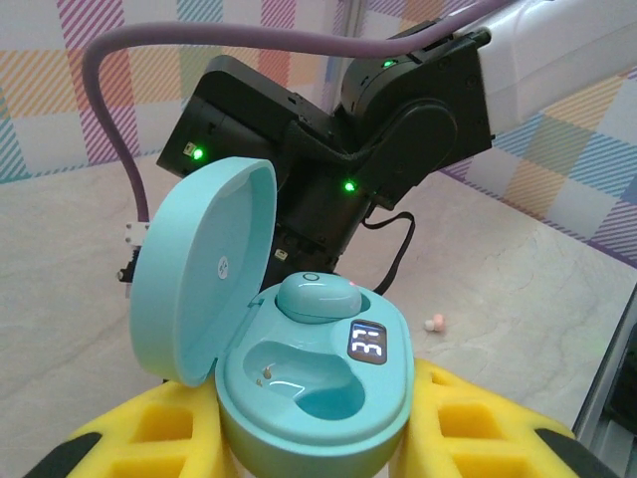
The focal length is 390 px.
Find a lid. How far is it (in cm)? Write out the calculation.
Pixel: (204, 269)
Opposite edges: (164, 376), (237, 157)
Apparent size = sqrt((237 - 164)^2 + (376 - 157)^2) = 231 px
Physical size ≈ 4.4 cm
Distance = focal length * physical size / apparent size = 390 * 4.4 / 231 = 7.4 cm
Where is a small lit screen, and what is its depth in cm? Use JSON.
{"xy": [366, 344], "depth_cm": 8.4}
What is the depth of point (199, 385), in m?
0.074
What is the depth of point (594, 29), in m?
0.182
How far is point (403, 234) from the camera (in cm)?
60.7
